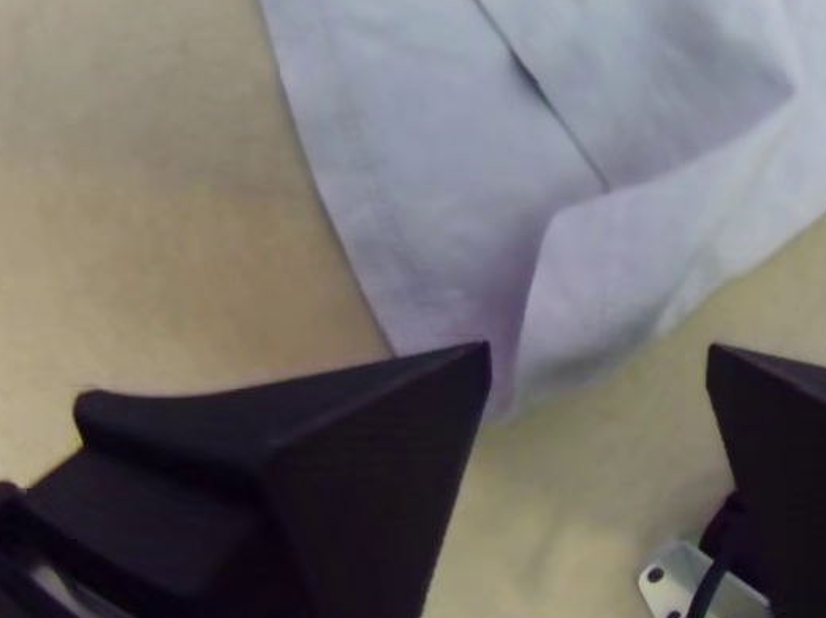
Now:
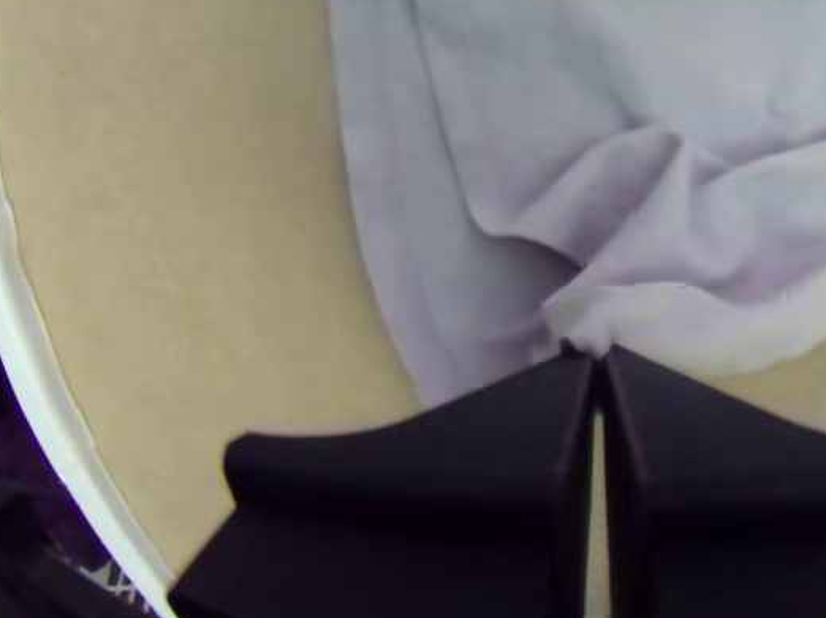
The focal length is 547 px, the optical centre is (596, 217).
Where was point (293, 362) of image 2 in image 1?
[142, 108]
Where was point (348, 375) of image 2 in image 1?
[218, 115]
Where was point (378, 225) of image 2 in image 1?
out of view
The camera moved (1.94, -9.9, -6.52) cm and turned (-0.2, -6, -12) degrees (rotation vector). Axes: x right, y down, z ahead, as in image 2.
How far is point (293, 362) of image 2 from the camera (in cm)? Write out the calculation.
Same point in image 1: (142, 108)
Lens distortion: too large to triangulate
Depth by eye: about 16.9 cm
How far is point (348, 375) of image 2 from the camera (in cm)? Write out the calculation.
Same point in image 1: (218, 115)
Lens distortion: too large to triangulate
Depth by eye: about 17.9 cm
